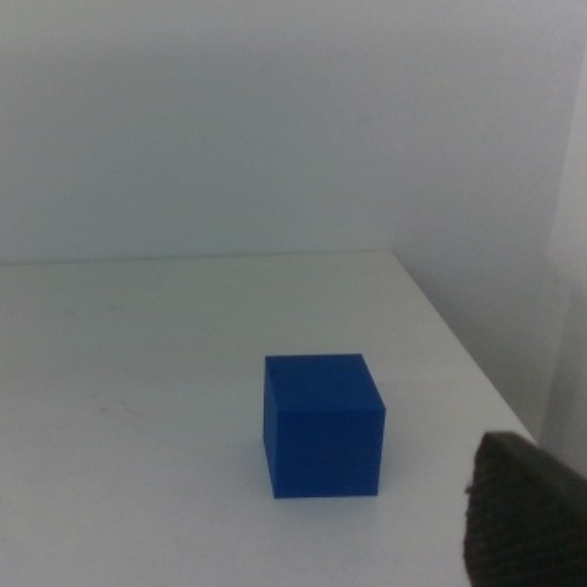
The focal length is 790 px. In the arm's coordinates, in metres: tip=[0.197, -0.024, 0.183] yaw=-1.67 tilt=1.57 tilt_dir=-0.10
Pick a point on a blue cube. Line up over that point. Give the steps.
Blue cube: pixel (322, 412)
Going straight down, the gripper lands: below the picture
Offset right in the picture ≈ 0.052 m
Offset up in the picture ≈ 0.218 m
Picture right, in the arm's axes = (cos(yaw), sin(yaw)) = (cos(-1.67), sin(-1.67)) = (-0.099, -0.995)
Picture up, in the arm's axes = (-sin(yaw), cos(yaw)) = (0.995, -0.099)
Move = offset right * picture right + offset up * picture up = 0.052 * (-0.099, -0.995) + 0.218 * (0.995, -0.099) = (0.212, -0.073) m
Target = tip + move = (0.197, -0.024) + (0.212, -0.073) = (0.409, -0.097) m
Length of the move = sqrt(0.212^2 + (-0.073)^2) = 0.224 m
Lined up before the move (within 0.02 m)? 0.224 >= 0.02, so no
